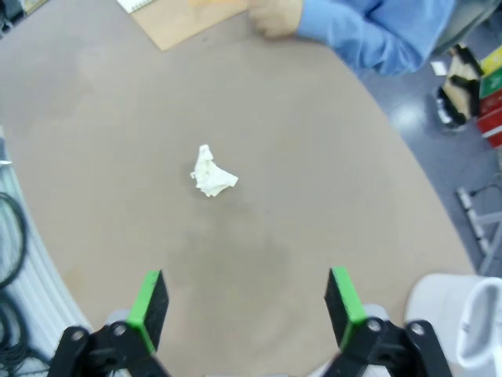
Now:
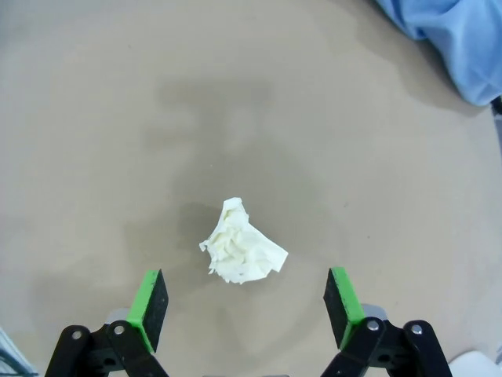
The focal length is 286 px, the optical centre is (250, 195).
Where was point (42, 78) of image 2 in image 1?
[106, 113]
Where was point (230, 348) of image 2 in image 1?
[216, 252]
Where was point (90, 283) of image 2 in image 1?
[130, 215]
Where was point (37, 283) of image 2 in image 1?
[94, 224]
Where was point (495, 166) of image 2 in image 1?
[379, 122]
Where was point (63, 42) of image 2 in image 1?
[116, 96]
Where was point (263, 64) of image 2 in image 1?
[213, 96]
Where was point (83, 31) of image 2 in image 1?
[126, 90]
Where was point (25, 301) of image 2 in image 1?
[82, 240]
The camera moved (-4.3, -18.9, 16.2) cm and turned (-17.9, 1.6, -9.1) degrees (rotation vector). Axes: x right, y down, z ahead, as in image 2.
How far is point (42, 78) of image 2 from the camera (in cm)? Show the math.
In image 1: (106, 113)
Lens distortion: too large to triangulate
Depth: about 16.8 cm
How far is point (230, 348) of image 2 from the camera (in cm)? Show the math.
In image 1: (216, 252)
Lens distortion: too large to triangulate
Depth: about 23.0 cm
